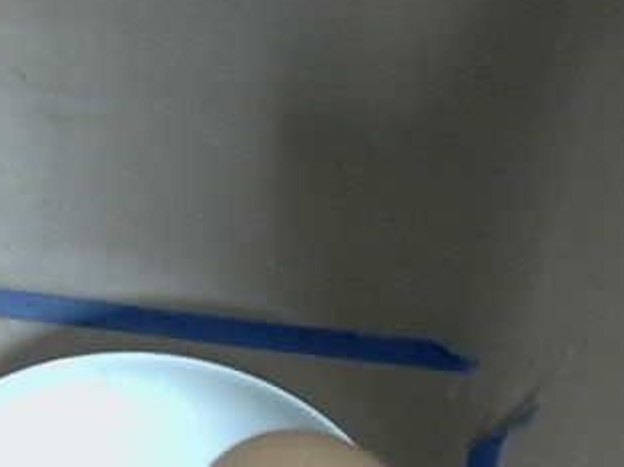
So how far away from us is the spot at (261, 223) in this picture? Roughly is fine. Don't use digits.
twenty-eight centimetres
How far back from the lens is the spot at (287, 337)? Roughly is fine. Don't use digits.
twenty-nine centimetres
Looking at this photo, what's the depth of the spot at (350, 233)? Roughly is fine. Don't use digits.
twenty-eight centimetres
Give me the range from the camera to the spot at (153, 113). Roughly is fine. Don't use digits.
twenty-seven centimetres
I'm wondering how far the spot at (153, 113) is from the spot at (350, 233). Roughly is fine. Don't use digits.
seven centimetres
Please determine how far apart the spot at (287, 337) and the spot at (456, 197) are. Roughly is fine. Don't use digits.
seven centimetres
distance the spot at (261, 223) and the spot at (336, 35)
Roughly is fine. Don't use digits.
six centimetres
